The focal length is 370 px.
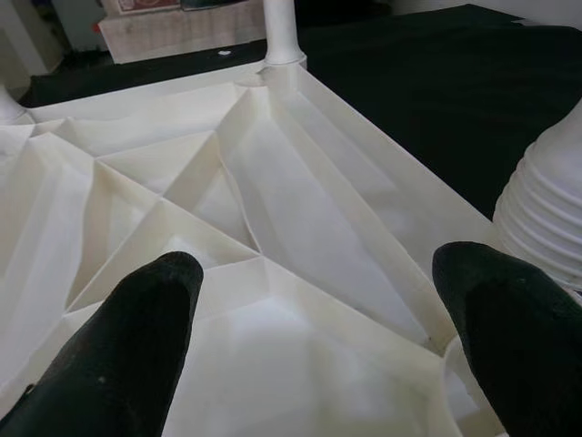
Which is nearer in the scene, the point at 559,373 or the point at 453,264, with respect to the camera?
the point at 559,373

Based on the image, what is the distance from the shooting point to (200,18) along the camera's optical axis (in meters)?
0.939

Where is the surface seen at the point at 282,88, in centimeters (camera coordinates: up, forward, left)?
(13.0, 37.0, 1.1)

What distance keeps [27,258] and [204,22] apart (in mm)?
887

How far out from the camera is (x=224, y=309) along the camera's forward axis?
0.612ft

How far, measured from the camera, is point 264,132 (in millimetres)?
321

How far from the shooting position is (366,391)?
15.4 cm

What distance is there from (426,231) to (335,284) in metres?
0.061

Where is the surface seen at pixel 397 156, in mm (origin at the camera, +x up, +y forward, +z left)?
(43, 250, -70)

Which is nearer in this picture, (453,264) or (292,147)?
(453,264)

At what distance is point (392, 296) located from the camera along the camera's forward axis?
0.586ft

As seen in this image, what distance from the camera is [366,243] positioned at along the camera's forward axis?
20.6cm

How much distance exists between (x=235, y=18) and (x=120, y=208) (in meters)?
0.865

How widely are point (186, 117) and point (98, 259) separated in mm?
192

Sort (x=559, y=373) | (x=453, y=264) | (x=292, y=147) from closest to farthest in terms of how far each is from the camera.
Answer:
(x=559, y=373)
(x=453, y=264)
(x=292, y=147)

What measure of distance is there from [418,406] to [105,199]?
8.84 inches

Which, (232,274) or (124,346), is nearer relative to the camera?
(124,346)

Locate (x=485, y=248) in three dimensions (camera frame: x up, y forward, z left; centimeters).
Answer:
(-0.6, 8.9, -4.6)

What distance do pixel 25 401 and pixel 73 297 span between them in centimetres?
15.3

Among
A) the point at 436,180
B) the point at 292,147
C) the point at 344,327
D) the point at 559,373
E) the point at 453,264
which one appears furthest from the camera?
the point at 292,147

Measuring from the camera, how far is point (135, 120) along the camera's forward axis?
364mm

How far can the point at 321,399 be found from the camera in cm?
15.6

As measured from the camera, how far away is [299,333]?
175mm
